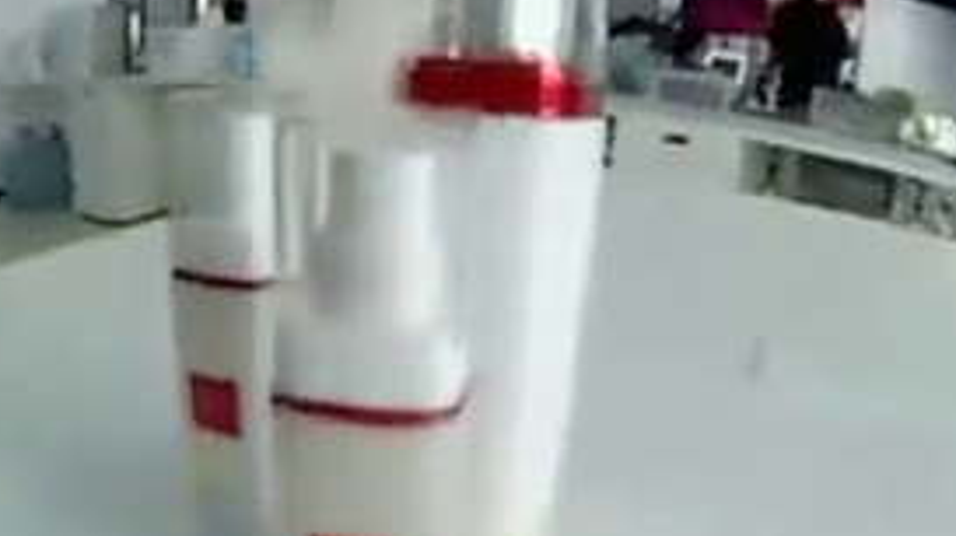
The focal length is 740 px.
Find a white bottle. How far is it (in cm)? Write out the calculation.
Location: (372, 362)
Endpoints: (278, 432), (460, 432)
Size in the image = 460 - 278 = 182 px
Real size ~ 2.6 cm
Distance from the camera = focal length * real size / size in the image = 740 * 2.6 / 182 = 10.6 cm
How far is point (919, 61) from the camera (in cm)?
354.8
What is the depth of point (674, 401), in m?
0.282
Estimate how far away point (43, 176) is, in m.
3.806
